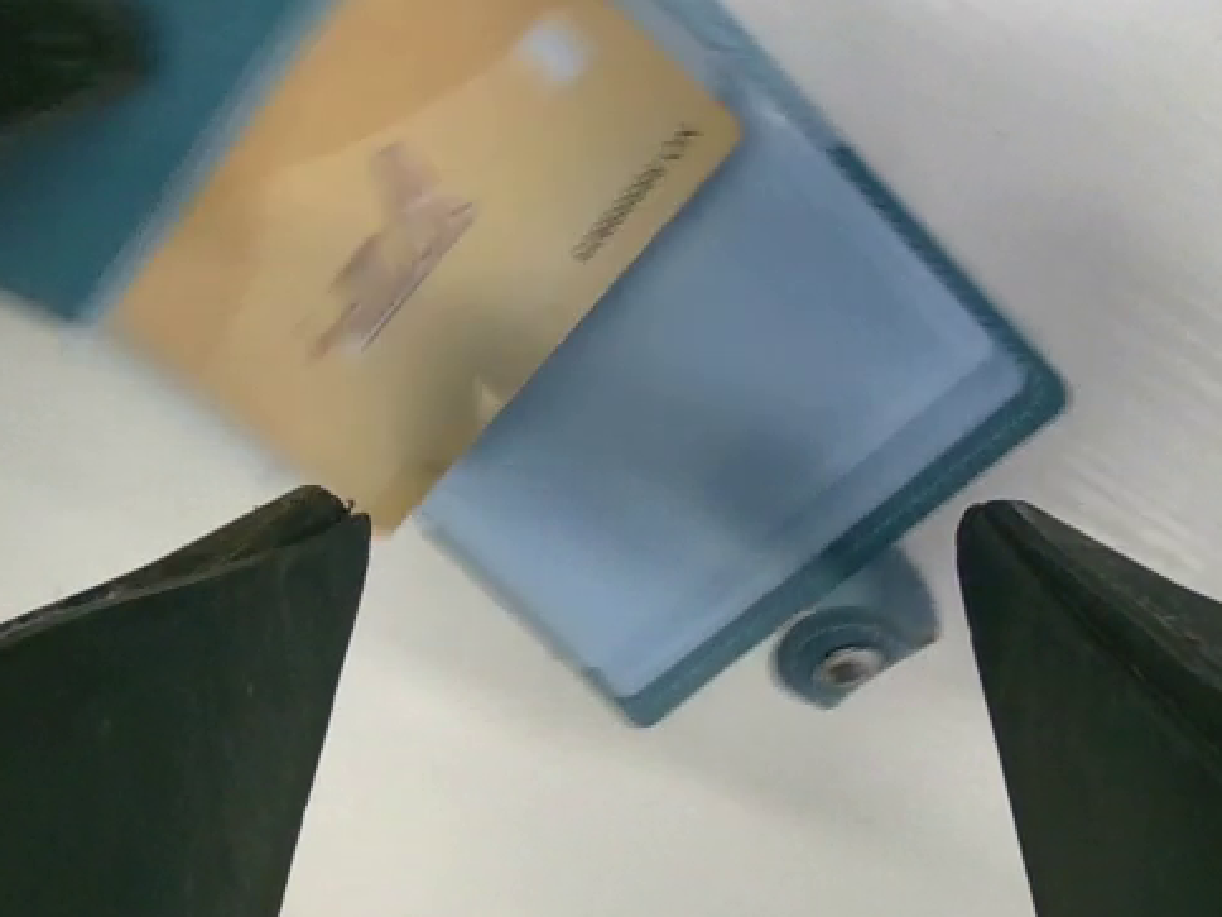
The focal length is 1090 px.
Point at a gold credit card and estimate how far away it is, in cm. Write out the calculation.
Position in the image: (480, 142)
Edge pixels: (272, 84), (562, 340)
Span in the image = sqrt((562 - 272)^2 + (340 - 84)^2) = 387 px
Actual span ≈ 5.6 cm
Depth = focal length * actual span / span in the image = 1090 * 5.6 / 387 = 15.8 cm
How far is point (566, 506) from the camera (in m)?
0.208
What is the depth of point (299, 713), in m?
0.124
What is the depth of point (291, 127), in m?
0.159
